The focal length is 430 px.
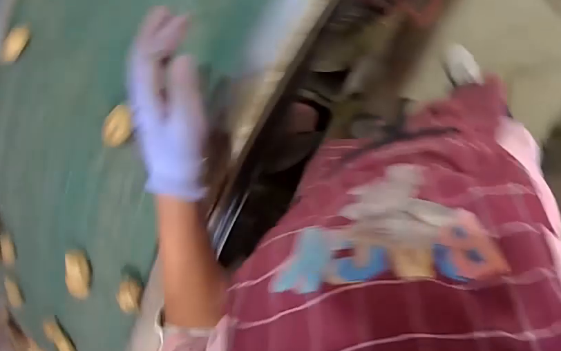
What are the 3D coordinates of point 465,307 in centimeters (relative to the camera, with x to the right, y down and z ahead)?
(9.2, 7.3, 20.4)

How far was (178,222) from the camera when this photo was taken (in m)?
0.380

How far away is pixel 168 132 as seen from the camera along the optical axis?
353 mm

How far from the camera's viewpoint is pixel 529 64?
46.09 inches

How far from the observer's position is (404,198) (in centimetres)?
30.9

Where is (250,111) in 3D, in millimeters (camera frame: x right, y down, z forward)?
(-32, -64, 437)

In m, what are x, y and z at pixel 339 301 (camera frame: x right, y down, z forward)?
(0.029, 0.070, 0.231)

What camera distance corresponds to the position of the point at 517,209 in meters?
0.251

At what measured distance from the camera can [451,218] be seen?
0.860 feet

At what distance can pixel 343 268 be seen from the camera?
25.1 cm

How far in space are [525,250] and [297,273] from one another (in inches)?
5.54

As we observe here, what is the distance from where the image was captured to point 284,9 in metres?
0.428

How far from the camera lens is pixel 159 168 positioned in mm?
370
